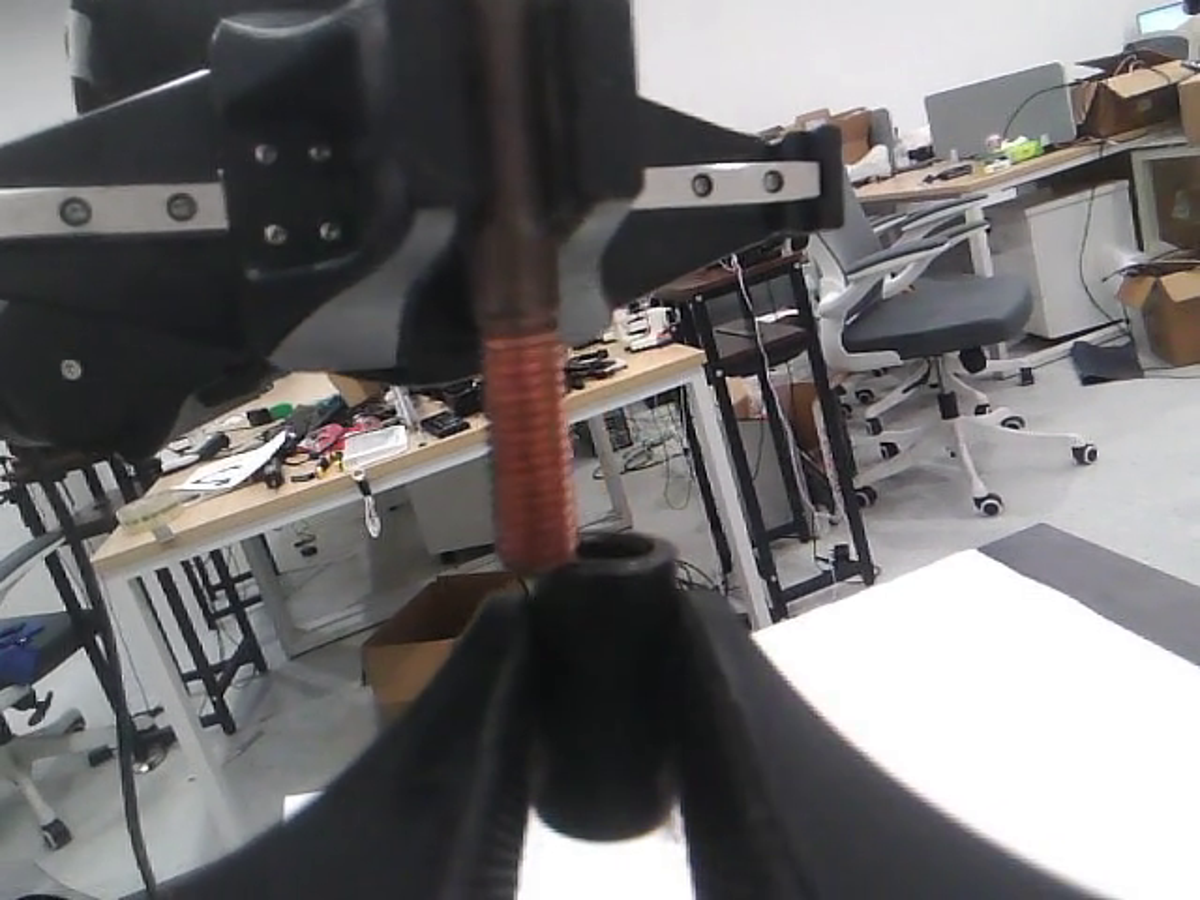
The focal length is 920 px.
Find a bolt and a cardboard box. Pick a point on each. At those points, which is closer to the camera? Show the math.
Bolt: pixel (77, 210), depth ≈ 13.7 cm
Cardboard box: pixel (415, 642), depth ≈ 233.8 cm
Comparison: 13.7 < 233.8
Answer: bolt
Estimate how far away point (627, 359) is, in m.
1.983
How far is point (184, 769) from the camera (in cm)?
243.1
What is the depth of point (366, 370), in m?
0.143
